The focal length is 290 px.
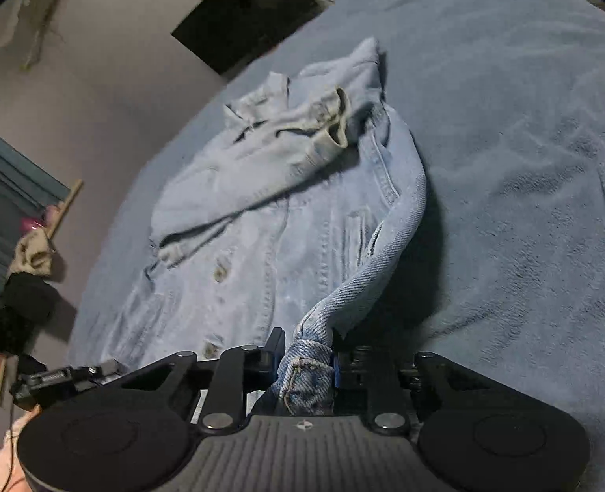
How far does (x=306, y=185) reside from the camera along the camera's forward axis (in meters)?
0.34

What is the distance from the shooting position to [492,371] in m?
0.14

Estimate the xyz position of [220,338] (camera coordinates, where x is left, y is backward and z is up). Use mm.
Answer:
(84, -277, -93)

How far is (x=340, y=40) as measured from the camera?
0.50 metres

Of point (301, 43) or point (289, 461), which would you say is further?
point (301, 43)

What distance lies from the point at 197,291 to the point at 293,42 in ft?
2.30

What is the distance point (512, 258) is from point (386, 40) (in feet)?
1.40

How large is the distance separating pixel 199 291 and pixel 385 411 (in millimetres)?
345

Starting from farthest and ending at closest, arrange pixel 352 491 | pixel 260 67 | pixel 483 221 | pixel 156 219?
1. pixel 260 67
2. pixel 156 219
3. pixel 483 221
4. pixel 352 491

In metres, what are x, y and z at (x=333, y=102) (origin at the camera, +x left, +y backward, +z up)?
(-0.037, -0.314, 0.169)

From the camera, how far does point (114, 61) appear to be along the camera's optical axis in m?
1.48

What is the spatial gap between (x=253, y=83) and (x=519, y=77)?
2.157 ft

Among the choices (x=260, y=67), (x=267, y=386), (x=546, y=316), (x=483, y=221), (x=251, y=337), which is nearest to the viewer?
(x=267, y=386)

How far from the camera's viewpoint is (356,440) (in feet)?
0.16

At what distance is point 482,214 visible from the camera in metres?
0.18

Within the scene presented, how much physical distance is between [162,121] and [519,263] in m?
2.40

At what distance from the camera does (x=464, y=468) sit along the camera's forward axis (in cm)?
3.5

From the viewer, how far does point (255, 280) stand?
0.954ft

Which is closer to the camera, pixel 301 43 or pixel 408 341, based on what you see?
pixel 408 341

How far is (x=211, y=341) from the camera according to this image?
0.935 feet

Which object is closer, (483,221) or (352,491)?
(352,491)

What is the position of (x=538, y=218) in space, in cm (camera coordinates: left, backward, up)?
(-16.2, -15.1, 2.2)
